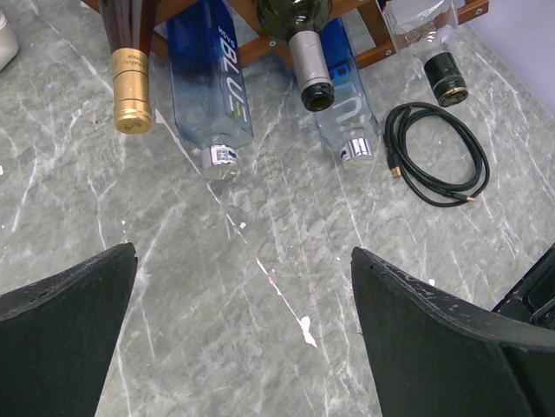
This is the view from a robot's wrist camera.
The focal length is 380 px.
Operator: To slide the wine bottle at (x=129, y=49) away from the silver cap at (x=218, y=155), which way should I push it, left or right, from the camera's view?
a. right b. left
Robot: b
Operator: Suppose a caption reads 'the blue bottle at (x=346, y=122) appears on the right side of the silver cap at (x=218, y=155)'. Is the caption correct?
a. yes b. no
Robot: a
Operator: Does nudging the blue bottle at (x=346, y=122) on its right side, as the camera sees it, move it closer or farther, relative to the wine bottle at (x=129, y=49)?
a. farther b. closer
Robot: b
